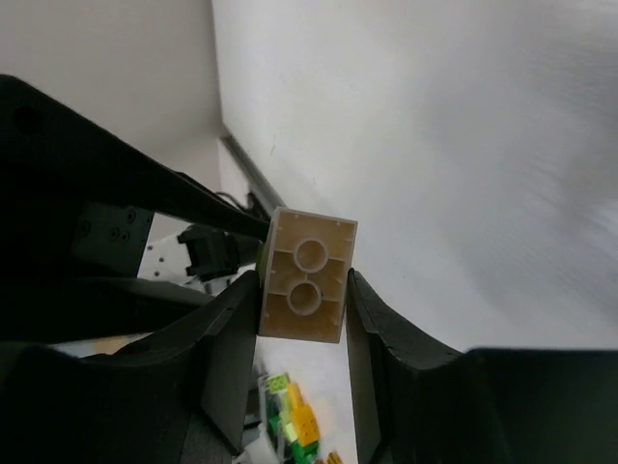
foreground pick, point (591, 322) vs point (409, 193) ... Point (591, 322).
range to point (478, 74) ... 20.7 cm.
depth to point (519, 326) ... 22.3 cm.
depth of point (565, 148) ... 17.5 cm.
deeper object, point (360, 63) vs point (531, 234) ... Point (360, 63).
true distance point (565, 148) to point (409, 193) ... 12.0 cm.
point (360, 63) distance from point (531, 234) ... 18.5 cm.
